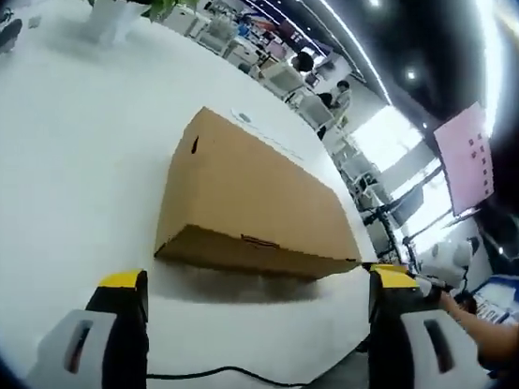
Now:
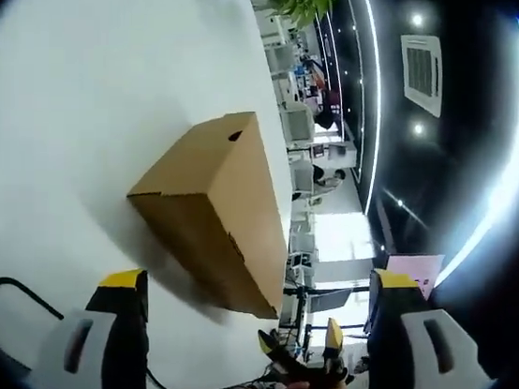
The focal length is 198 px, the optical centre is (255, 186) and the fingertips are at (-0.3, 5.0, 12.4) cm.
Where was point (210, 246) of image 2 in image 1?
[245, 253]
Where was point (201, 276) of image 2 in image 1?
[268, 273]
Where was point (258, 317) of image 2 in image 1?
[343, 272]
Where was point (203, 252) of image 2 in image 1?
[245, 259]
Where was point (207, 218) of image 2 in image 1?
[214, 238]
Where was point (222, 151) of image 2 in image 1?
[190, 169]
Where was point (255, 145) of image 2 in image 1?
[228, 132]
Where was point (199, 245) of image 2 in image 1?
[234, 257]
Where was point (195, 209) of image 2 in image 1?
[197, 238]
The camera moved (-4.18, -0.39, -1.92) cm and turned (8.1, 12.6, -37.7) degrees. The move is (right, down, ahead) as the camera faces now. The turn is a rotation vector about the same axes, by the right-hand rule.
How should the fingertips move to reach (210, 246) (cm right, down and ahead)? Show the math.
Match in image 1: (245, 253)
Lens distortion: small
Corrected for the turn = (245, 253) rotated by (-8.1, -12.6, 37.7) degrees = (147, 251)
Parallax in x = 147 - 210 = -63 px
Pixels from centre = 147 - 255 = -108 px
Depth = (focal length × move right - pixels from centre × move ahead) / parallax = (198 × (-4.18) - (-108) × (-1.92)) / (-63) = (-827.64 - 207.36) / (-63) = -1035 / (-63) = 16.4 cm
Right of the camera ≈ -3.9 cm
Down from the camera ≈ 5.3 cm
Offset = (right, down, depth) - fingertips = (-3.9, 5.3, 16.4) - (-0.3, 5.0, 12.4) = (-3.6, 0.3, 4.0) cm
Between the fingers? no
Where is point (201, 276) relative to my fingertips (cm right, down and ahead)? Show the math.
Match in image 1: (268, 273)
Lens distortion: large, but it has little effect on this depth
Corrected for the turn = (268, 273) rotated by (-8.1, -12.6, 37.7) degrees = (154, 285)
Parallax in x = 154 - 201 = -47 px
Pixels from centre = 154 - 255 = -101 px
Depth = (focal length × move right - pixels from centre × move ahead) / parallax = (198 × (-4.18) - (-101) × (-1.92)) / (-47) = (-827.64 - 193.92) / (-47) = -1021.56 / (-47) = 21.7 cm
Right of the camera ≈ -6.5 cm
Down from the camera ≈ 10.8 cm
Offset = (right, down, depth) - fingertips = (-6.5, 10.8, 21.7) - (-0.3, 5.0, 12.4) = (-6.2, 5.8, 9.3) cm
Between the fingers? no
